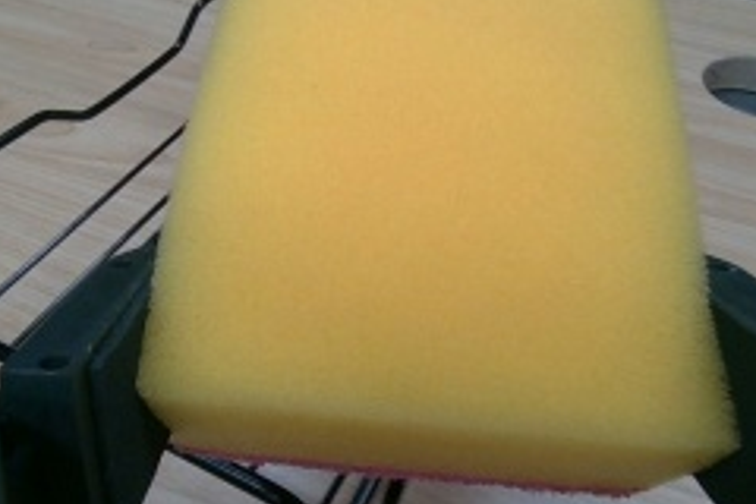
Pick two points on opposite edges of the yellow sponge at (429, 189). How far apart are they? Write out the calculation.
Actual size ≈ 6.5 cm
Opposite edges: (174, 189), (691, 189)
Apparent size = 691 - 174 = 517 px
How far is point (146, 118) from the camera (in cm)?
29.2
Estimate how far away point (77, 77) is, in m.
0.317
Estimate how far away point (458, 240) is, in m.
0.081
